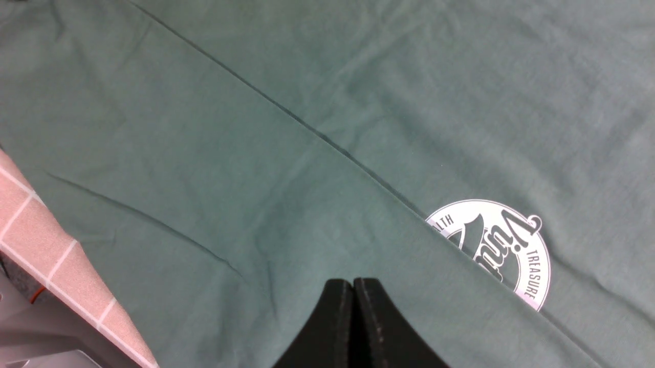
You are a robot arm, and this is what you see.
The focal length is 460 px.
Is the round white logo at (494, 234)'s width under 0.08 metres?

Yes.

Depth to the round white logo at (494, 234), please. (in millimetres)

Maybe 284 millimetres.

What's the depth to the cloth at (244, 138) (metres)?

Around 0.31 metres.

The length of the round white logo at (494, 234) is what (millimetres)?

I'd say 67 millimetres.

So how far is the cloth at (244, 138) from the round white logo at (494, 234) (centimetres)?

approx 17 centimetres

